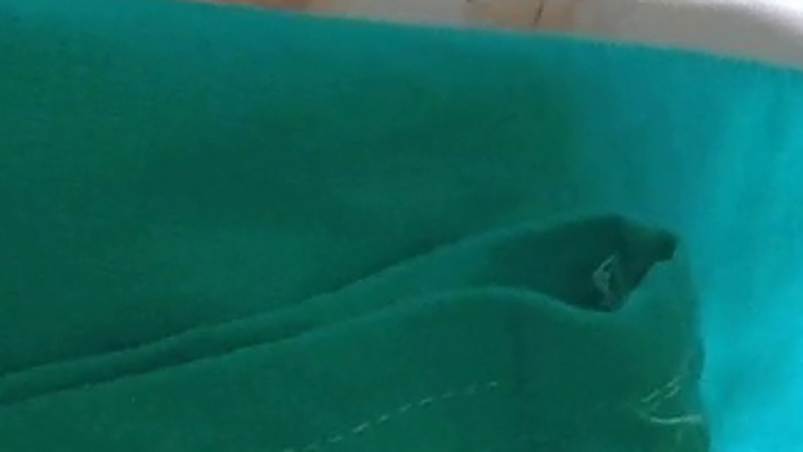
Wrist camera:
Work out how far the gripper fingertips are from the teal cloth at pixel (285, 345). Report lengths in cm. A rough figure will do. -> 1 centimetre
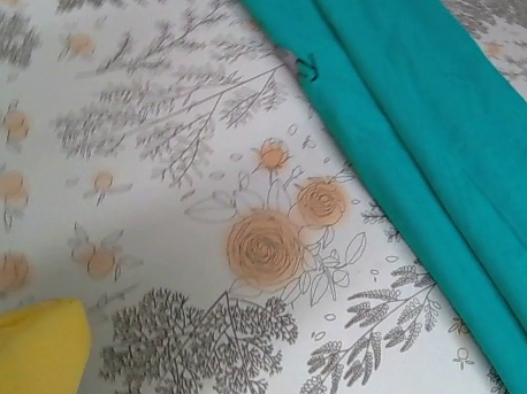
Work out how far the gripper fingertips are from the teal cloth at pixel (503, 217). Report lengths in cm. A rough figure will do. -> 20 centimetres
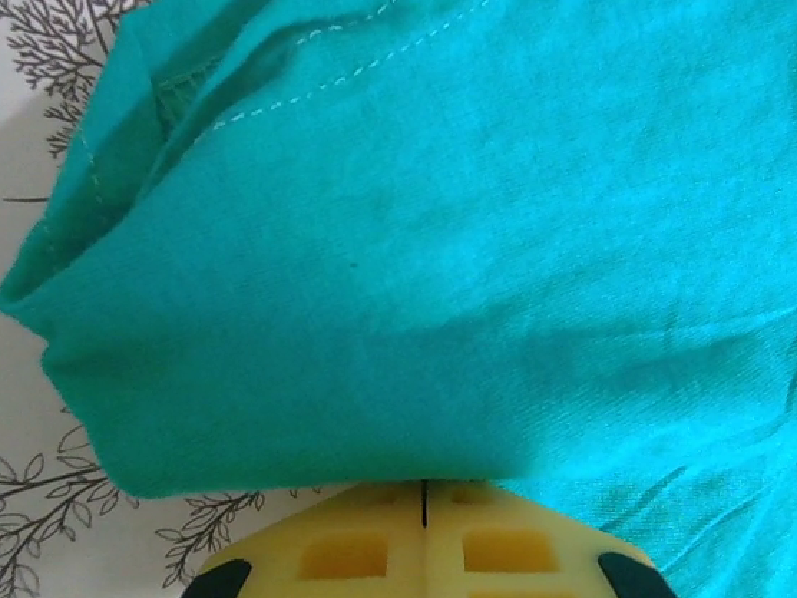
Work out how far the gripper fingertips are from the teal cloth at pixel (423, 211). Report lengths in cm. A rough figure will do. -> 5 centimetres
